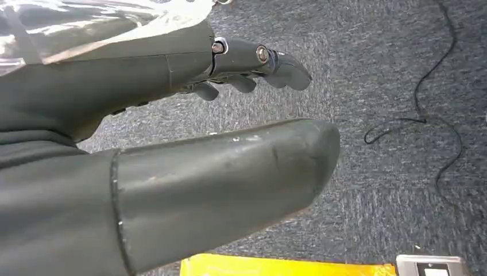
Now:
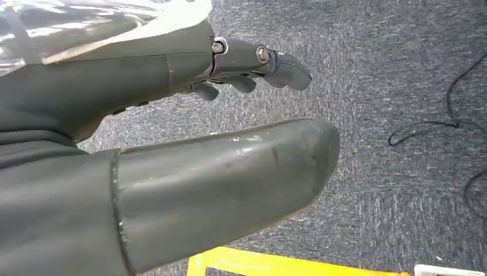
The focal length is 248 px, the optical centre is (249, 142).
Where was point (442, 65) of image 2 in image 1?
[408, 66]
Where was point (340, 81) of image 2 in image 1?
[317, 86]
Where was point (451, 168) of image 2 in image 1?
[422, 161]
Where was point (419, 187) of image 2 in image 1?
[395, 181]
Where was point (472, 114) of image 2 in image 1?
[437, 110]
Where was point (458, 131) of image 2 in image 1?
[426, 126]
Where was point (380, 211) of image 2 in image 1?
[361, 206]
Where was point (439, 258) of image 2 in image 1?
[418, 247]
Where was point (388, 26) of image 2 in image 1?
[358, 33]
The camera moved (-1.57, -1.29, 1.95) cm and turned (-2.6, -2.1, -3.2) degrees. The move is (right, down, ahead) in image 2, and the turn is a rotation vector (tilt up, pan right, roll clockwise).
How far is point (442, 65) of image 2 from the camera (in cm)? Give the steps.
Match in image 1: (408, 66)
Lens distortion: small
Without the rotation = (408, 66) rotated by (2.6, 2.1, 3.2) degrees = (428, 61)
Disparity in x = 428 - 442 = -14 px
Pixels from centre = 428 - 249 = 179 px
Depth = (focal length · move right - pixels from centre · move ahead) / disparity = (248 · (-1.57) - 179 · 1.95) / (-14) = (-389.36 - 349.05) / (-14) = -738.41 / (-14) = 52.7 cm
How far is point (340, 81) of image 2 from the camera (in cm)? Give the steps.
Match in image 1: (317, 86)
Lens distortion: small
Without the rotation = (317, 86) rotated by (2.6, 2.1, 3.2) degrees = (331, 78)
Disparity in x = 331 - 340 = -9 px, too small to triangulate
Depth by eye ≈ 60.5 cm
